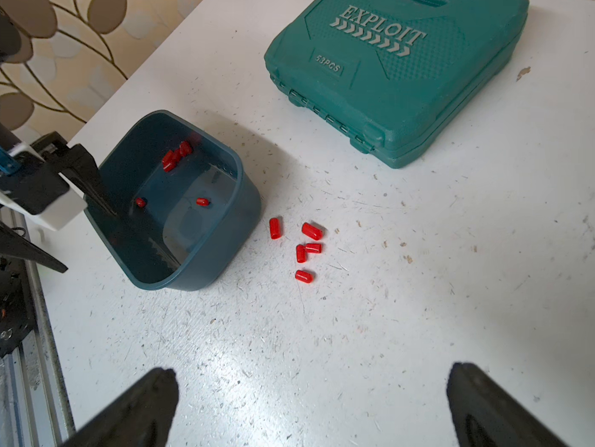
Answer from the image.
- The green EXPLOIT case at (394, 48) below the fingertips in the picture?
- No.
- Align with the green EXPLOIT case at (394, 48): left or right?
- That's right.
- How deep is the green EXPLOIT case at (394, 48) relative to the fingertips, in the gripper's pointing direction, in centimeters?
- About 27.9 centimeters, forward only.
